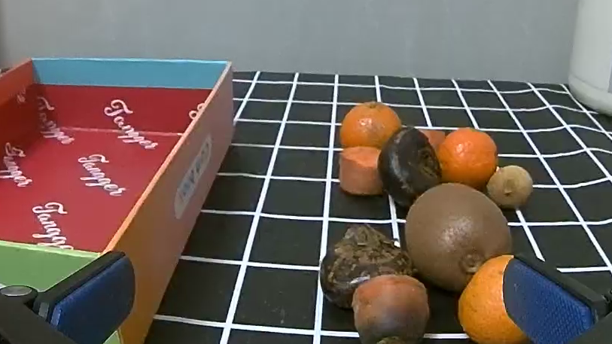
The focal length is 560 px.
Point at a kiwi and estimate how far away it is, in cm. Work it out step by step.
Location: (457, 228)
Endpoints: (413, 264), (493, 202)
Apparent size = √((493 − 413)² + (264 − 202)²) = 101 px
True size ≈ 4.5 cm
Depth = focal length × true size / apparent size = 560 × 4.5 / 101 = 25.0 cm
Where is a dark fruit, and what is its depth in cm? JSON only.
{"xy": [411, 171], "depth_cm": 30.4}
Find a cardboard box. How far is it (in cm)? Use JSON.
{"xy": [68, 160], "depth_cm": 35.8}
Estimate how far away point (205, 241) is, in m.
0.287
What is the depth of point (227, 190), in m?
0.338
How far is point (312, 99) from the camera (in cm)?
48.7
